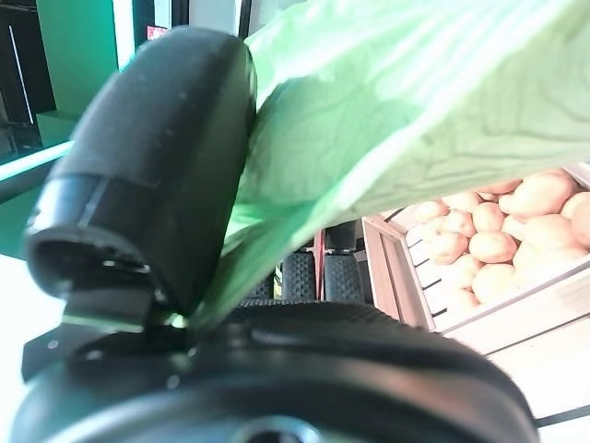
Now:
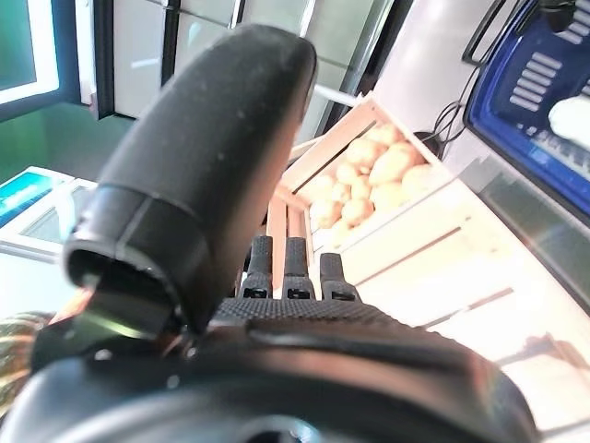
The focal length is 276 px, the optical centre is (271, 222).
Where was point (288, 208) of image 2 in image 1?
[382, 236]
